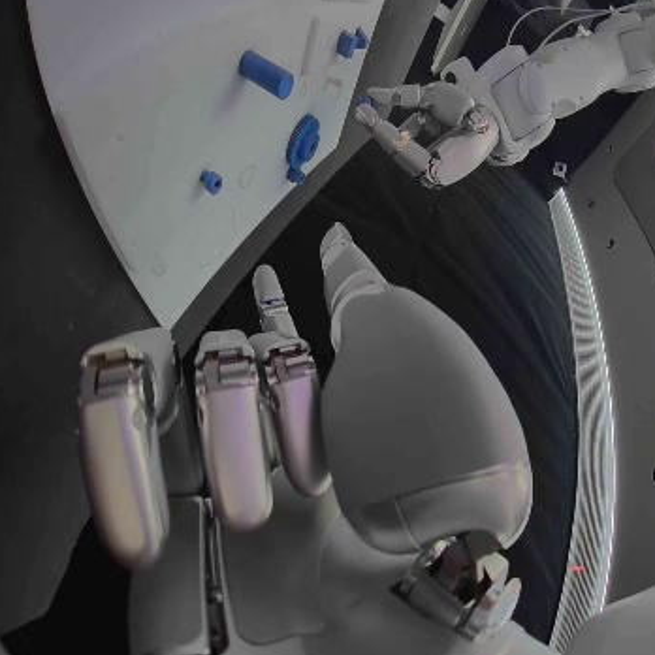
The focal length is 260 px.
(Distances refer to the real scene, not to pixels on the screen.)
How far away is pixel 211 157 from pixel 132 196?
7.1cm

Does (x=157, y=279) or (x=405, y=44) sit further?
(x=405, y=44)

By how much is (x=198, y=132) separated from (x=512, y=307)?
4.609ft

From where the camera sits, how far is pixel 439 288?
934 mm

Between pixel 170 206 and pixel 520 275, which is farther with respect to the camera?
pixel 520 275

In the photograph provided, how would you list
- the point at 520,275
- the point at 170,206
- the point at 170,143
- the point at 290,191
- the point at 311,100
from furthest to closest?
the point at 520,275 > the point at 290,191 > the point at 311,100 > the point at 170,206 > the point at 170,143

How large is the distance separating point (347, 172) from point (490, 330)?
0.83 metres

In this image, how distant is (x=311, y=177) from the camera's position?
0.42m

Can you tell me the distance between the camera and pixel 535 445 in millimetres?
849

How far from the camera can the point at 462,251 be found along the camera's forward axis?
1.07m

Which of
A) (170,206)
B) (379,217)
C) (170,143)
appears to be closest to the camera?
(170,143)

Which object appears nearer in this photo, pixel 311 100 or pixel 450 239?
pixel 311 100

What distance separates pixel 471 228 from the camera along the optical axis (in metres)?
1.17

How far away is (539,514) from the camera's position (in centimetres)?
74.2

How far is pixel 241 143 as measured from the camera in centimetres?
19.2

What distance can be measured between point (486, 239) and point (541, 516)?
45.61 inches

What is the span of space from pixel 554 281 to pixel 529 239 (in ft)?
1.08

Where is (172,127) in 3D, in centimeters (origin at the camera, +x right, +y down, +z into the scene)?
(-9.6, -9.5, 11.8)

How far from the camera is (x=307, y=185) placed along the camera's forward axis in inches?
16.71

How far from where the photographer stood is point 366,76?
0.35 metres

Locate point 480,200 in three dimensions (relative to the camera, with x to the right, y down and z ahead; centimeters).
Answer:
(97.3, -64.0, 133.6)

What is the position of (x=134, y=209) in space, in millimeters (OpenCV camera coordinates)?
(-122, -56, 125)

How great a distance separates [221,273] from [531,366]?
1354mm
